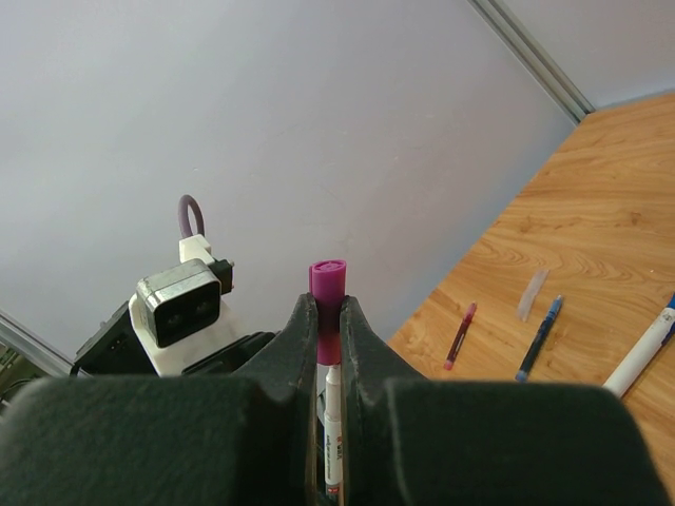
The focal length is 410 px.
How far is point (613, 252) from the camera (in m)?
0.477
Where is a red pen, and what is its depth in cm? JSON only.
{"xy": [467, 318], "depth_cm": 61.3}
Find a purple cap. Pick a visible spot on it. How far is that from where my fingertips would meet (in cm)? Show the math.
Where the fingertips would meet: at (316, 304), depth ≈ 14.9 cm
Purple cap: at (329, 273), depth ≈ 13.6 cm
Forward = object depth − fingertip depth = 13.6 − 14.9 = -1.3 cm
Right of the fingertips ≈ 0.5 cm
Down from the fingertips ≈ -1.2 cm
Total distance = √(forward² + right² + down²) = √((-1.3)² + 0.5² + (-1.2)²) = 1.8 cm
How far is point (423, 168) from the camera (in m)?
0.795
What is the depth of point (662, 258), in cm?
41.8
